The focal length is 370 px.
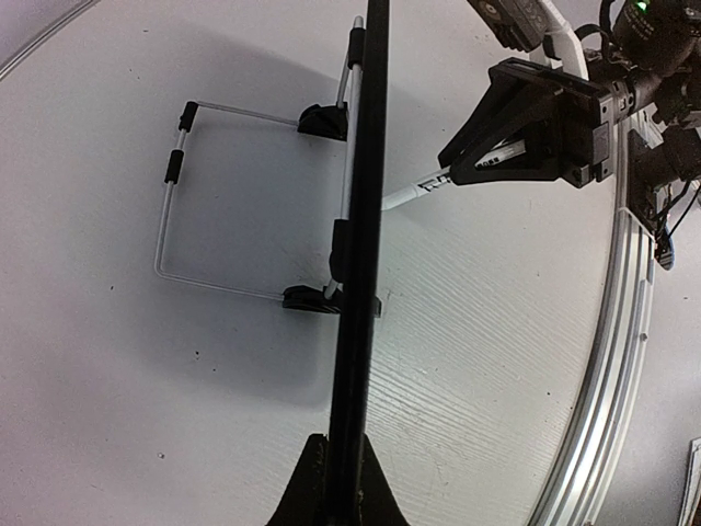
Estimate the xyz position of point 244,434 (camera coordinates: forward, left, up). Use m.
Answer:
(0.240, 0.069, -0.127)

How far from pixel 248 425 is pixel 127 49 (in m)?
0.369

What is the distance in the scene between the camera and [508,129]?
0.200 meters

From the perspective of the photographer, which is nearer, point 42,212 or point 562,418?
point 42,212

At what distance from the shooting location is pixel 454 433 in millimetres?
281

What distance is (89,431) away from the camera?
0.680 ft

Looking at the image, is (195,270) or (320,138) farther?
(320,138)

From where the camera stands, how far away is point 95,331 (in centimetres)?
22.9

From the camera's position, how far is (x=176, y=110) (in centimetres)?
29.4

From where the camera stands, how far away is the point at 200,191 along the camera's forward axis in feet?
0.922

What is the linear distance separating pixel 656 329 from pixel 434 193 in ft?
1.267

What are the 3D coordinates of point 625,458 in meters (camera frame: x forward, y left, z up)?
(0.311, -0.343, -0.243)

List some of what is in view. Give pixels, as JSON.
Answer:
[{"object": "wire stand", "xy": [176, 209]}]

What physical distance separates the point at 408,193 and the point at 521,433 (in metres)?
0.254

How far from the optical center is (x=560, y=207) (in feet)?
1.285

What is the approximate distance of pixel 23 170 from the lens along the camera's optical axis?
0.240m

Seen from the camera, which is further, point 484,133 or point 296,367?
point 296,367

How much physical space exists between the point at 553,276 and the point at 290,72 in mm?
346
